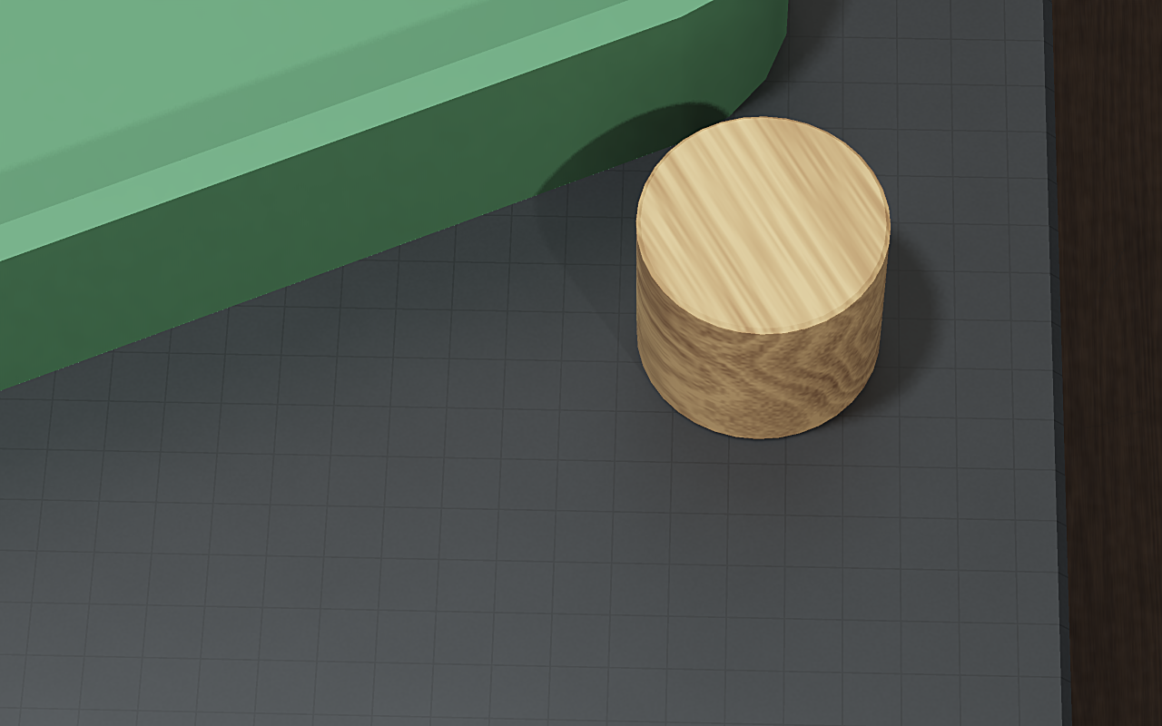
Q1. I'm wondering how far the cylinder at x=761, y=276 is from the surface at x=418, y=630.
(1) 4.6 centimeters (2) 2.4 centimeters (3) 9.0 centimeters (4) 17.6 centimeters
A1. 3

Q2. what depth is the cylinder at x=761, y=276 at
(1) 124.6 centimeters (2) 77.3 centimeters (3) 48.0 centimeters
A2. 2

Q3. What's the distance from my viewpoint to the surface at x=161, y=294?
(1) 38.5 centimeters (2) 80.5 centimeters
A3. 2

Q4. Could you tell me how far apart the surface at x=707, y=343 and the surface at x=798, y=242 really are?
A4. 2.4 centimeters

Q5. How far into the scene is the surface at x=951, y=103, counting from the camera?
(1) 46.6 centimeters (2) 84.0 centimeters
A5. 2

Q6. Tell me the distance from the camera to the surface at x=1033, y=148.
(1) 178.9 centimeters (2) 83.4 centimeters
A6. 2

